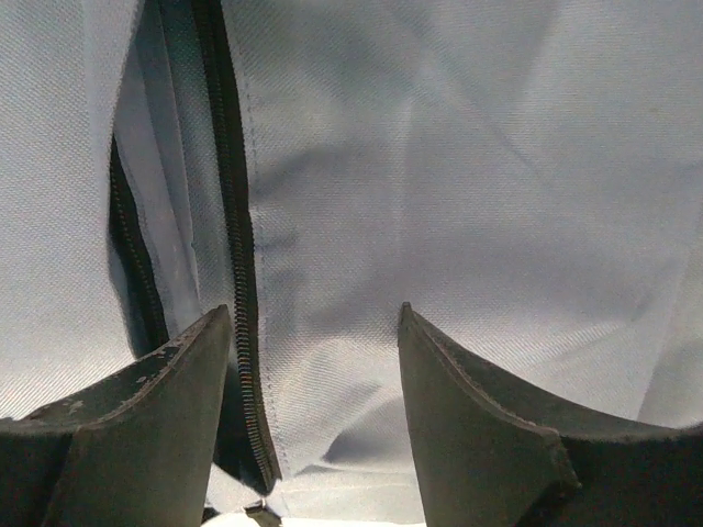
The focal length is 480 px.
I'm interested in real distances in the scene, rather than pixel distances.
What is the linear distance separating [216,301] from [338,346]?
47mm

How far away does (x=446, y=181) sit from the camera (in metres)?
0.157

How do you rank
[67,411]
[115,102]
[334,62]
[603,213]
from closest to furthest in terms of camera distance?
1. [67,411]
2. [115,102]
3. [334,62]
4. [603,213]

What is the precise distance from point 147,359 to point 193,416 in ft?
0.056

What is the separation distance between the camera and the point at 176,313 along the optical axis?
0.492 feet

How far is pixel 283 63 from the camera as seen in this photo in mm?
138

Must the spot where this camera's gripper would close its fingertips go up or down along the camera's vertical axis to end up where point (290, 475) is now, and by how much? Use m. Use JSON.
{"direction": "down", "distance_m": 0.068}

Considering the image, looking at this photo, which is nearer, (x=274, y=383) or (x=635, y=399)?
(x=274, y=383)

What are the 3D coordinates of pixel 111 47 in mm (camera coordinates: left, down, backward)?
(59, -53, -111)

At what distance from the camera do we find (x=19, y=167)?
13.9cm

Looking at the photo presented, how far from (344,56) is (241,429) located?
0.129m

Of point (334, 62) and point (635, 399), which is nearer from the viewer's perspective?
point (334, 62)

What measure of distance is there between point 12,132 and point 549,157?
16.8 centimetres

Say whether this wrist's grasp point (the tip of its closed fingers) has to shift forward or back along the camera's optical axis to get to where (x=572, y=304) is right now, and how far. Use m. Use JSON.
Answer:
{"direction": "forward", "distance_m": 0.032}

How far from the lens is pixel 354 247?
162 millimetres

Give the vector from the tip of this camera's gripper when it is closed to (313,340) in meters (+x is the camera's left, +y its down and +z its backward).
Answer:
(0.002, 0.011, -0.021)

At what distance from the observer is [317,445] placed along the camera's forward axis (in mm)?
188

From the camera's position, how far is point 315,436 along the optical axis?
0.611ft

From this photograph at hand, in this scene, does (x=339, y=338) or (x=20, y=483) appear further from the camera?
(x=339, y=338)

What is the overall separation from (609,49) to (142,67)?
139 millimetres

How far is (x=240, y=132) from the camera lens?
0.462ft

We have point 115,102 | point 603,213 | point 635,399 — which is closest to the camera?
point 115,102

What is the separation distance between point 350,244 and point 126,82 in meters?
0.083

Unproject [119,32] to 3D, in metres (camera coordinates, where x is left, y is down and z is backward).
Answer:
(0.056, -0.056, -0.110)

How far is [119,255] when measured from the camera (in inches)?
5.16

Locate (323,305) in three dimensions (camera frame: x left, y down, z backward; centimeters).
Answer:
(1.0, 1.5, -16.6)

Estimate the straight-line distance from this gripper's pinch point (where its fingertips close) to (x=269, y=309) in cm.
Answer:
2.0
